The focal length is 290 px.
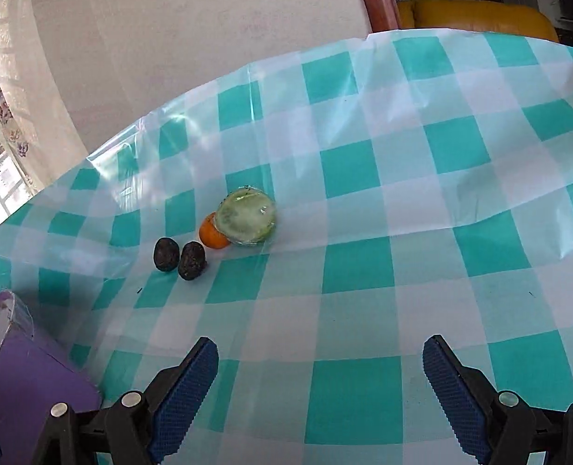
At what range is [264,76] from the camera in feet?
1.039

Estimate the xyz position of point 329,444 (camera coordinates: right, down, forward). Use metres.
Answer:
(0.021, 0.118, 0.127)

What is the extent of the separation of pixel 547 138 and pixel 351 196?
0.682 ft

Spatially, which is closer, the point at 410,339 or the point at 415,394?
the point at 415,394

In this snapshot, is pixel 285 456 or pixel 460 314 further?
pixel 460 314

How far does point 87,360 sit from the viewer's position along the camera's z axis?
0.258 metres

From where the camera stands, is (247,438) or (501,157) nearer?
(247,438)

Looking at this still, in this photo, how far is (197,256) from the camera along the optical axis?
28.6 cm

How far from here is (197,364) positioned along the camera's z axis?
0.091 metres

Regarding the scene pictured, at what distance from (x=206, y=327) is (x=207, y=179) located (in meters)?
0.192

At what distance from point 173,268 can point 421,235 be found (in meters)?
0.272

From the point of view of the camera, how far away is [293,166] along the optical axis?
1.025 ft

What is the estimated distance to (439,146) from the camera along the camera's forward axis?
0.245m

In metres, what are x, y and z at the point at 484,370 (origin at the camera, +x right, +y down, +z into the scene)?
(0.115, 0.079, 0.123)

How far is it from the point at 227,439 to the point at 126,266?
318 mm

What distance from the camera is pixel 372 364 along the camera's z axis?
0.516 feet

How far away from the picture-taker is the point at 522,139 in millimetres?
191
